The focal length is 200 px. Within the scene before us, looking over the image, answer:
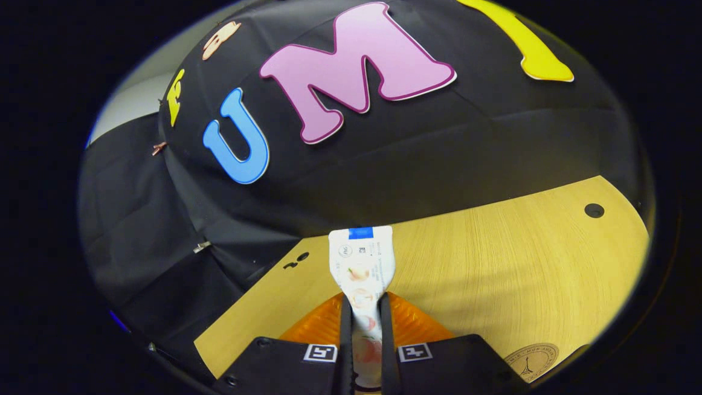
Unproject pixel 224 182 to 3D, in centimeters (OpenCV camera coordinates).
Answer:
(-54.9, -8.5, 71.1)

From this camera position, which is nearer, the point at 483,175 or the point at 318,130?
the point at 483,175

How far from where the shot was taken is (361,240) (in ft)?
0.42

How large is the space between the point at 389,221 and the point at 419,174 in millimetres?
196

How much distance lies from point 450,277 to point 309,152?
0.45 meters

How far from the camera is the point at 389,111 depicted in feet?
1.17

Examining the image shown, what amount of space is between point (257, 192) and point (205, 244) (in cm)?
59.4

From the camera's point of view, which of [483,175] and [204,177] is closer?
[483,175]

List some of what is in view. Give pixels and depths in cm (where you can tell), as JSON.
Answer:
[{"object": "toothpaste tube", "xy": [362, 267], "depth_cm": 11.9}, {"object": "coaster", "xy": [532, 360]}]

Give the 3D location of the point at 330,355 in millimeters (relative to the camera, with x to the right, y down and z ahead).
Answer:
(-10, 75, 55)

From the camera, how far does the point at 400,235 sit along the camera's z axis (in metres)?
0.48

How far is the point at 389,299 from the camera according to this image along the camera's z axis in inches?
4.54

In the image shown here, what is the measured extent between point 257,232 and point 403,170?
744 millimetres

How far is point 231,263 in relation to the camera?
87.8cm

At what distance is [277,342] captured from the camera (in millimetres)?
61

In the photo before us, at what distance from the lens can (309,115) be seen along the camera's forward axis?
1.365ft

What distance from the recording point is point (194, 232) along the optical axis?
32.45 inches

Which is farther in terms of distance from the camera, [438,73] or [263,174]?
[263,174]
